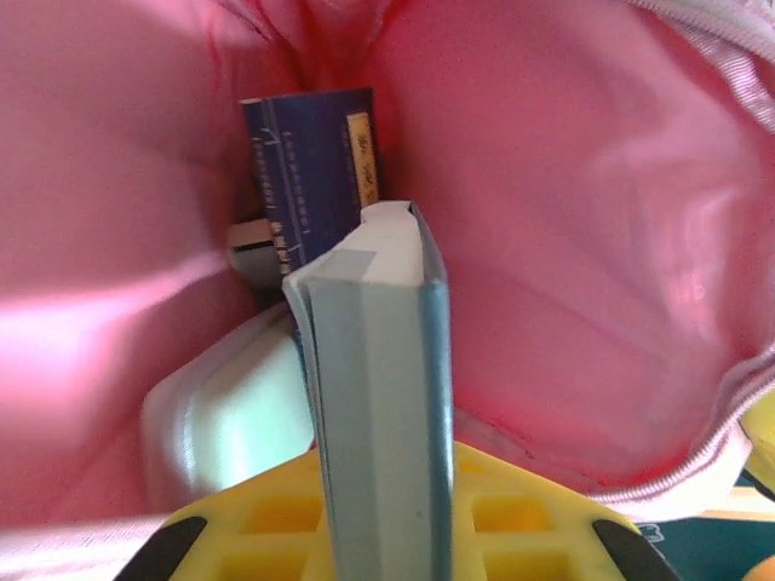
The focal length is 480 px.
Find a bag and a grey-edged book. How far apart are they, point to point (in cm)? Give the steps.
Bag: at (579, 148), depth ≈ 18.1 cm
Grey-edged book: at (369, 303), depth ≈ 4.7 cm
Offset across the image ≈ 9.4 cm
Depth offset = 18.1 - 4.7 = 13.4 cm
Straight-line distance = √(offset across the image² + depth offset²) = √(9.4² + 13.4²) = 16.4 cm
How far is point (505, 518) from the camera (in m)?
0.07
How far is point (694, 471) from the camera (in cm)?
17.2
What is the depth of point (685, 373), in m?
0.18
